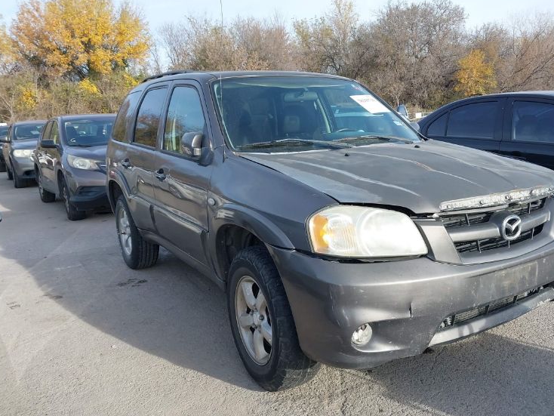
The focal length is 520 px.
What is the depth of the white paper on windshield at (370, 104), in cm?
425.8
